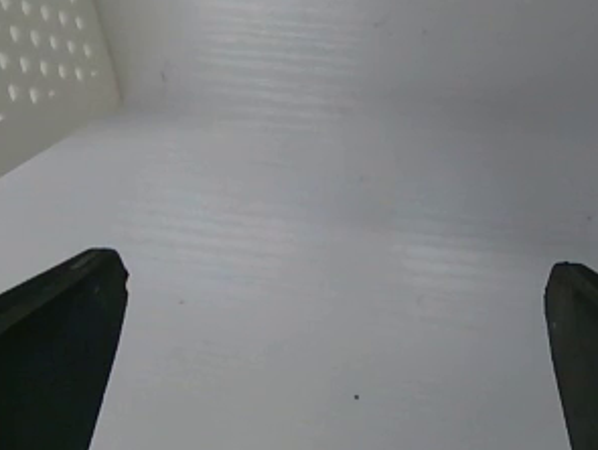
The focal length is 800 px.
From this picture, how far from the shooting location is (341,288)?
0.298 m

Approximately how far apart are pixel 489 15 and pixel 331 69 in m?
0.055

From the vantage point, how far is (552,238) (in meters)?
0.272

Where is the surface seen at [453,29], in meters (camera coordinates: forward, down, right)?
(0.252, -0.063, 0.050)

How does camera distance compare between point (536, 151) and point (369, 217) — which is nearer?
point (536, 151)

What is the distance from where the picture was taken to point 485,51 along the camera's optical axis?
25.2 cm

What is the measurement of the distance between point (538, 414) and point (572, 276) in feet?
0.615

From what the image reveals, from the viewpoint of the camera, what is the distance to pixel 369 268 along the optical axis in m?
0.293

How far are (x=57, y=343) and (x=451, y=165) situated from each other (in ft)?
0.572

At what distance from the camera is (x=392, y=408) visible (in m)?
0.314

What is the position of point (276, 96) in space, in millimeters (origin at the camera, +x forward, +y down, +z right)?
(274, -44, -7)

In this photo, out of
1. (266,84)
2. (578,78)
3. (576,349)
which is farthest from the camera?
(266,84)

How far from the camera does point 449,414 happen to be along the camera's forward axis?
310mm

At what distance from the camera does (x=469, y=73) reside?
0.256 m

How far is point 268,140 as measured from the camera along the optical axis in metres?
0.281

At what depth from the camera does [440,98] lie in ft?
0.858

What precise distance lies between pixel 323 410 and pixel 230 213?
0.089 metres

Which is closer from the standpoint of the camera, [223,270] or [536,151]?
[536,151]

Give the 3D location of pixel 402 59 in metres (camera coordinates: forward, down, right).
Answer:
(0.259, -0.055, 0.034)

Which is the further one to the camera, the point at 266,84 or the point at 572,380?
the point at 266,84

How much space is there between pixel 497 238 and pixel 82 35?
6.17 inches

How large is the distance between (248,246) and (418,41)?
9.9 centimetres

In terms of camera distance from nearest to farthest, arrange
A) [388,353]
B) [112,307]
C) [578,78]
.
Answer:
[112,307] < [578,78] < [388,353]
